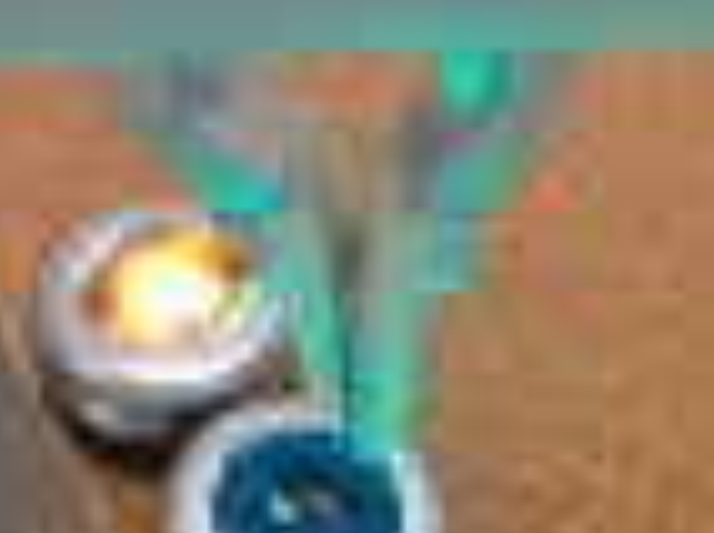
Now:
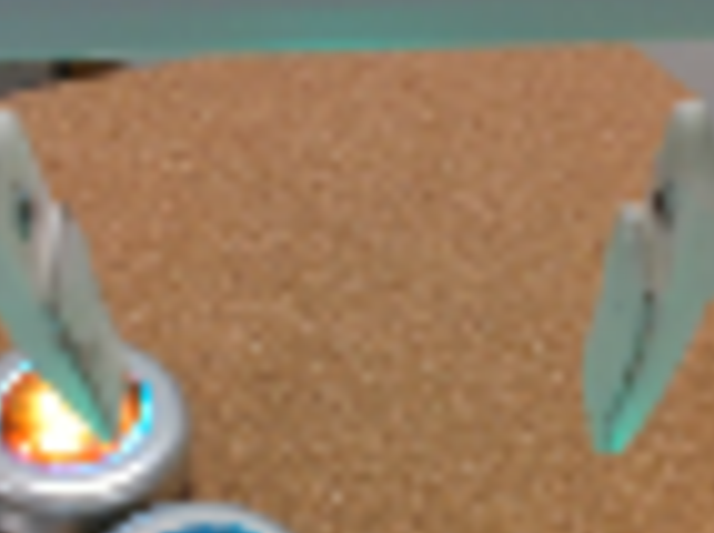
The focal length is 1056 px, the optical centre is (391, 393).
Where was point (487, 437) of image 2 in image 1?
[629, 343]
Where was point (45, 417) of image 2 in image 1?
[136, 291]
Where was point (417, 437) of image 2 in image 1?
[548, 339]
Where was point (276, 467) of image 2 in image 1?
hidden
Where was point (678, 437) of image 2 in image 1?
out of view
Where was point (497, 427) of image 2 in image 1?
[641, 332]
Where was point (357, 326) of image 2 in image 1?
[484, 212]
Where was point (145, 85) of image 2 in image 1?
out of view
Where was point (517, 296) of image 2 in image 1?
[670, 184]
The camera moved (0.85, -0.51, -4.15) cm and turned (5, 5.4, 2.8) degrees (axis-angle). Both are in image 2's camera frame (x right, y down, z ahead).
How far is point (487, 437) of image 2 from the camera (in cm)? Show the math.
In image 1: (629, 343)
Lens distortion: small
With the camera's turn undone = (629, 343) rotated by (-5, -5.4, -2.8) degrees = (526, 426)
Parallax in x = 526 - 487 = 39 px
Pixels from centre = 526 - 391 = 135 px
Depth = (focal length * move right - pixels from centre * move ahead) / parallax = (1056 * 0.85 - 135 * (-4.15)) / 39 = (897.6 - (-560.25)) / 39 = 1457.85 / 39 = 37.4 cm
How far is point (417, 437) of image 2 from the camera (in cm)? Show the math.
In image 1: (548, 339)
Lens distortion: small
With the camera's turn undone = (548, 339) rotated by (-5, -5.4, -2.8) degrees = (447, 426)
Parallax in x = 447 - 417 = 30 px
Pixels from centre = 447 - 391 = 56 px
Depth = (focal length * move right - pixels from centre * move ahead) / parallax = (1056 * 0.85 - 56 * (-4.15)) / 30 = (897.6 - (-232.4)) / 30 = 1130 / 30 = 37.7 cm
